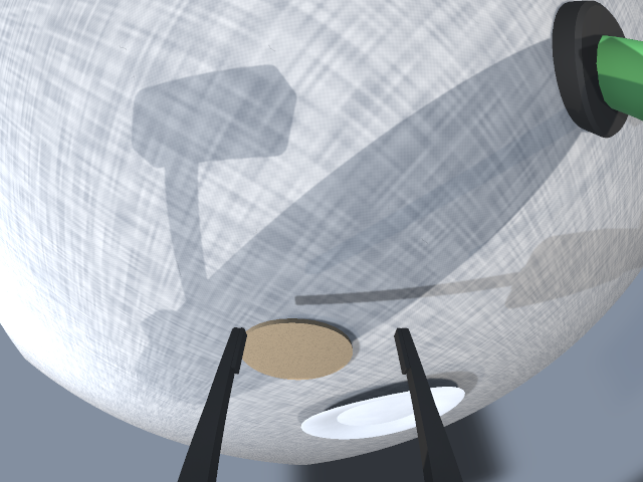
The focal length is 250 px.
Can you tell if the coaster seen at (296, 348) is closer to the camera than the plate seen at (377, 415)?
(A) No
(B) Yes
B
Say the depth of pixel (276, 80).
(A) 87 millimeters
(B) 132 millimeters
A
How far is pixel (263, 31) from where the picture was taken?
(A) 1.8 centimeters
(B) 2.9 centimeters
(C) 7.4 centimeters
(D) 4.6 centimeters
C
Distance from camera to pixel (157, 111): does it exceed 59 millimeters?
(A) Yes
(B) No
A
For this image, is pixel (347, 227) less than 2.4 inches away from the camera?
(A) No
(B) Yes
A
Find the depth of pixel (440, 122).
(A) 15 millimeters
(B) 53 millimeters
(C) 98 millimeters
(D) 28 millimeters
C
